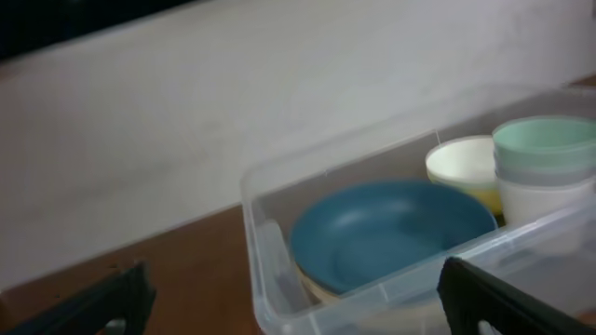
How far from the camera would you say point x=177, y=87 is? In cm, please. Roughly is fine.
About 55 cm.
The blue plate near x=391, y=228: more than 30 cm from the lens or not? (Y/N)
Y.
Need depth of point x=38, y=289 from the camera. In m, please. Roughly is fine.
About 0.55 m.
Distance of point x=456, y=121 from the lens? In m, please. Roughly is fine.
About 0.44 m.
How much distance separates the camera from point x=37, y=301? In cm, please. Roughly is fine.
About 51 cm.
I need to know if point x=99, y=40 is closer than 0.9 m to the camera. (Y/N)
Y.
